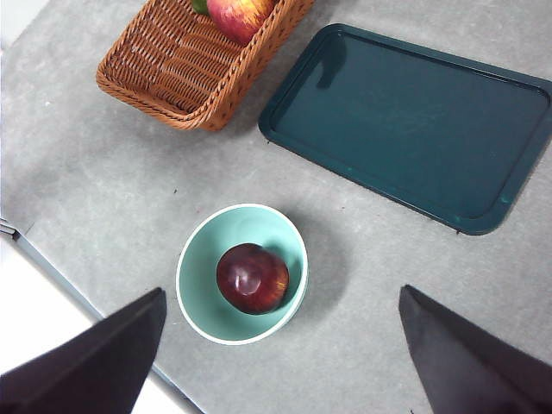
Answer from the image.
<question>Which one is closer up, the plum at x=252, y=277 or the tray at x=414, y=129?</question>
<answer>It's the plum.</answer>
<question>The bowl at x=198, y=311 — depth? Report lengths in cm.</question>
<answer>I'd estimate 35 cm.</answer>
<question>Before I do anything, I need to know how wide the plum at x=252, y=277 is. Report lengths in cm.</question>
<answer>Best guess: 6 cm.</answer>
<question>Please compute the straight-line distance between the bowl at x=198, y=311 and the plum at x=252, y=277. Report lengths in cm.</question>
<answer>It comes to 7 cm.</answer>
